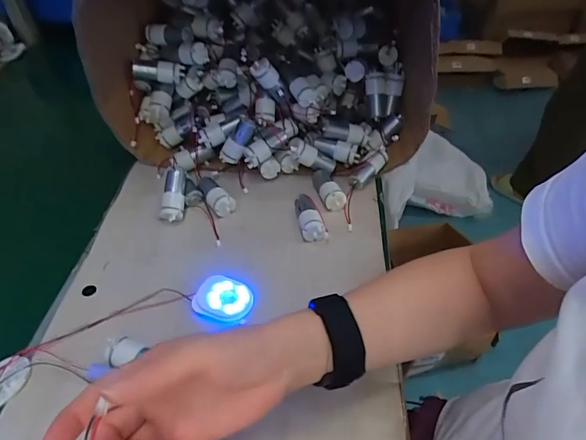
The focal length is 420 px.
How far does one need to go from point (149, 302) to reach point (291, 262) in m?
0.151

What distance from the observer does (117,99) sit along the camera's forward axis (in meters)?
0.534

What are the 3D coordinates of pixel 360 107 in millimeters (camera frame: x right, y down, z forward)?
(98, -163, 611)

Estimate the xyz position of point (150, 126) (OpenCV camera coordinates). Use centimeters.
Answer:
(-19.8, -13.0, 59.6)

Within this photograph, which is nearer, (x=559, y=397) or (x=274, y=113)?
(x=559, y=397)

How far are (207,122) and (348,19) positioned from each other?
0.778 feet

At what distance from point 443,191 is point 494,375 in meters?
1.217

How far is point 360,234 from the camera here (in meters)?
0.503

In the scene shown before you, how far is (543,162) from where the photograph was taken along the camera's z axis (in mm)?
1326

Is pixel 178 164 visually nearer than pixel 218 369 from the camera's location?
No

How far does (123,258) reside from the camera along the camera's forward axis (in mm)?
471

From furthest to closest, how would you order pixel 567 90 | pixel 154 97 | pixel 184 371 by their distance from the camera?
pixel 567 90, pixel 154 97, pixel 184 371

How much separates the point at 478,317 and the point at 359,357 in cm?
10.2

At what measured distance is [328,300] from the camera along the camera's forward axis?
0.315 metres

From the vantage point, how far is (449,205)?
1593 millimetres

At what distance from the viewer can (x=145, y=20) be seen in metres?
0.553

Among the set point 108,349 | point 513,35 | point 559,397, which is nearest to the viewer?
point 559,397

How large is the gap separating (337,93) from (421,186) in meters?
1.079

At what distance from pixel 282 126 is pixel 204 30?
156 millimetres

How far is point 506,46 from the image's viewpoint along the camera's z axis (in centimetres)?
222.7

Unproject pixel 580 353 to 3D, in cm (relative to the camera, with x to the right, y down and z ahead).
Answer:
(13.6, 6.3, 19.5)

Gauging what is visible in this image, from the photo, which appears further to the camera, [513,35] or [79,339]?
[513,35]

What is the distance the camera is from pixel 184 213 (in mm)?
523
